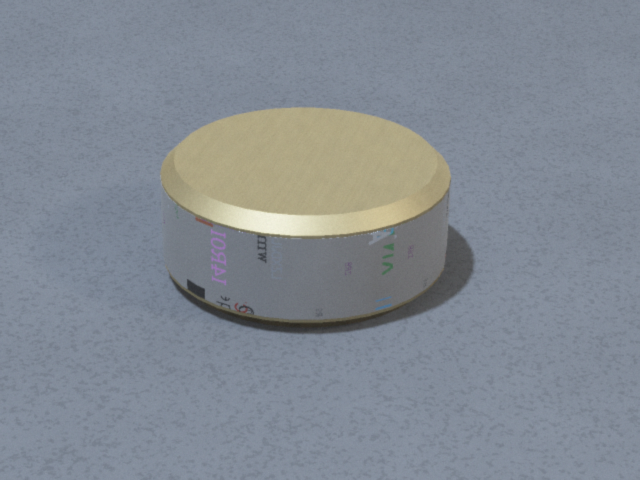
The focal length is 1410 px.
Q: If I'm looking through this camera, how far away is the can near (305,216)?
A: Roughly 0.377 metres.
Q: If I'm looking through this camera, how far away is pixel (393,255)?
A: Roughly 0.387 metres.
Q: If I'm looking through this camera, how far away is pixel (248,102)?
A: Roughly 0.542 metres.
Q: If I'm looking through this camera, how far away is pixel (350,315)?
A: Roughly 0.389 metres.
